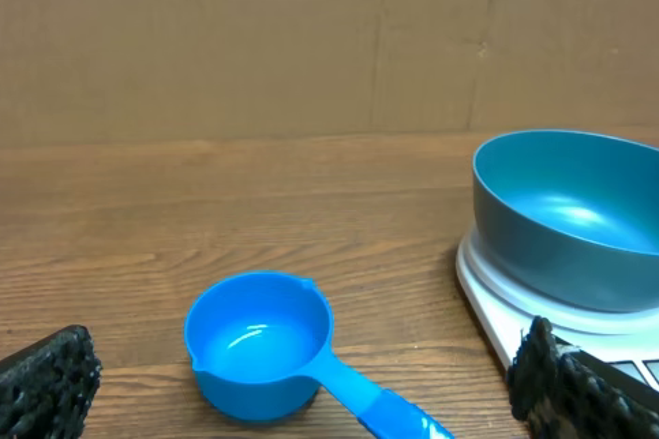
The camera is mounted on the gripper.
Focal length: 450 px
Am I closer to the small blue scoop or to the blue bowl @ column 614, row 222?
a. the small blue scoop
b. the blue bowl
a
